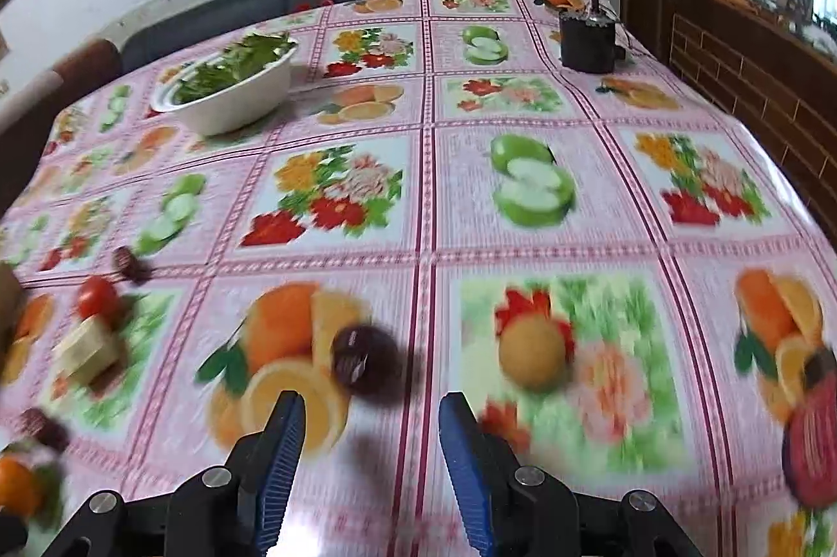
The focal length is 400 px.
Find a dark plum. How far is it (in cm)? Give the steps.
Pixel: (362, 359)
Edges: (366, 325), (366, 397)
Span in the image = 397 − 325 = 72 px
Actual span ≈ 2.6 cm
Depth = focal length × actual span ÷ span in the image = 400 × 2.6 ÷ 72 = 14.4 cm
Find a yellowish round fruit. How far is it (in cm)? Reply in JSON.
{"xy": [533, 356], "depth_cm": 12.8}
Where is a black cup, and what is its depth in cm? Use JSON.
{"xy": [588, 41], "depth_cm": 26.7}
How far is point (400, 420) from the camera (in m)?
0.143
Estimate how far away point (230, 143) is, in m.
0.311
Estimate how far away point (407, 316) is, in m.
0.171
